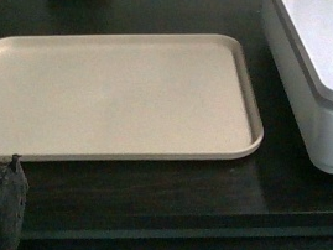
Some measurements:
What's the z-distance of pixel (280, 9) from the camera? 501 millimetres
Quick one: depth of pixel (286, 10)? 460 millimetres
Pixel (58, 201) is how far from the camera? 399 millimetres
is the camera less than 830 millimetres away from pixel (293, 225) yes
What's the depth to pixel (196, 131)? 455 millimetres
From this vantage point, how far off is pixel (246, 188)? 400 millimetres
So is pixel (188, 187) further from the camera than 300 millimetres, would you say? yes
What's the as-the-crow-flies distance from pixel (286, 10) to pixel (188, 187)? 193 millimetres
